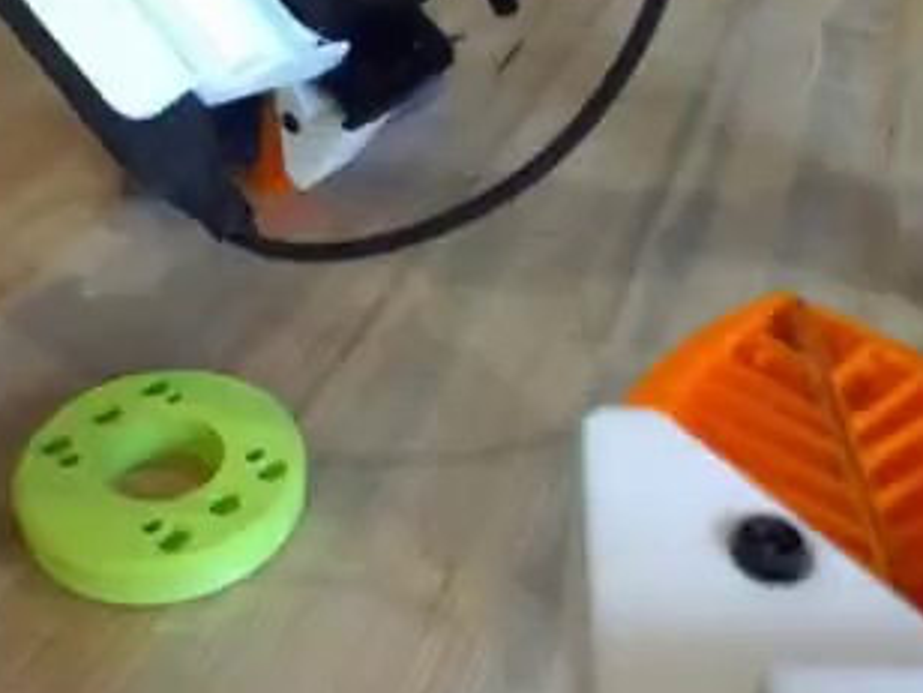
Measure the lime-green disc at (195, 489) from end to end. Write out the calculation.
True span ≈ 8.7 cm
Edge pixels: (13, 489), (304, 489)
Span in pixels = 304 - 13 = 291 px
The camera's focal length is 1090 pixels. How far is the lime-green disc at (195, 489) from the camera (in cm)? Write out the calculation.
Depth = focal length · true span / span in pixels = 1090 · 8.7 / 291 = 32.6 cm
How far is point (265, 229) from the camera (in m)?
0.490
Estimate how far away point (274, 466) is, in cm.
35.3
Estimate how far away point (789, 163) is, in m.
0.592
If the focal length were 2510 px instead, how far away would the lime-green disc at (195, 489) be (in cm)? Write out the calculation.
Depth = focal length · true span / span in pixels = 2510 · 8.7 / 291 = 75.0 cm
